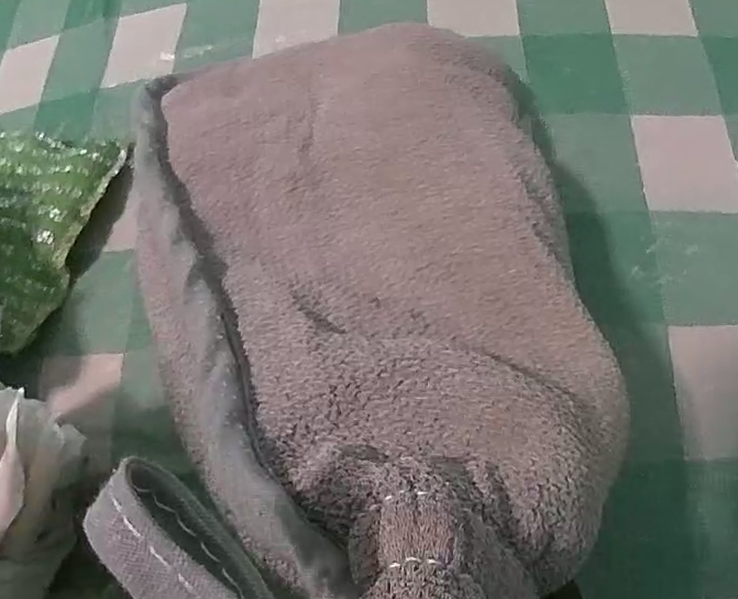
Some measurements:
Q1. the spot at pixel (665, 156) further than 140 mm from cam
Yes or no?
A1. Yes

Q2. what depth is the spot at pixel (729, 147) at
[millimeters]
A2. 175 mm

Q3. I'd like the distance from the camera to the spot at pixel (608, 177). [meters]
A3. 0.180 m

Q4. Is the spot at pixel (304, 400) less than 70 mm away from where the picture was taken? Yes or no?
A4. No

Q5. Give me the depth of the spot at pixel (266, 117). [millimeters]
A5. 191 mm

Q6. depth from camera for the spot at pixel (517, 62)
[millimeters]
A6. 201 mm

